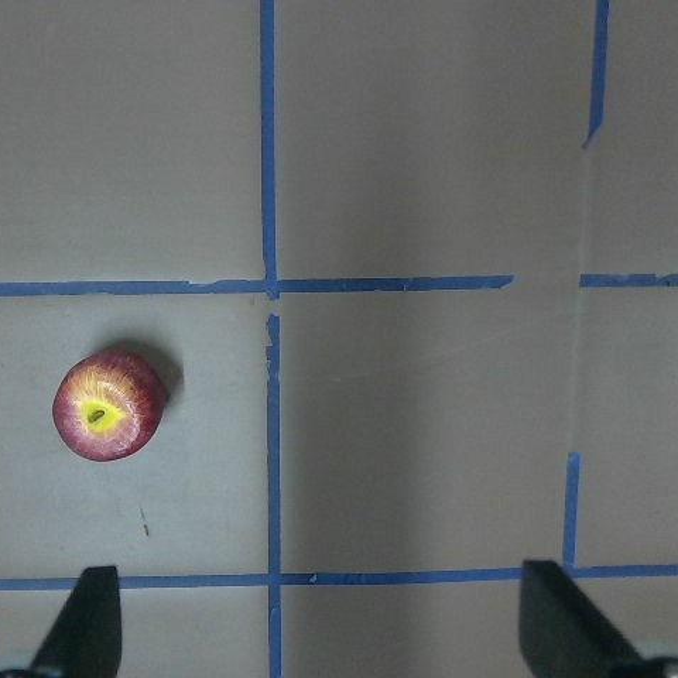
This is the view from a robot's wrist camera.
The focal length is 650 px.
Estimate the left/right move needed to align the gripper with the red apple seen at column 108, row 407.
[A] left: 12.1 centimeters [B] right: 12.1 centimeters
A
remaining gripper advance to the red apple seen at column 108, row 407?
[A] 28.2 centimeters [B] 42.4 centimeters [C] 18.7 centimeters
A
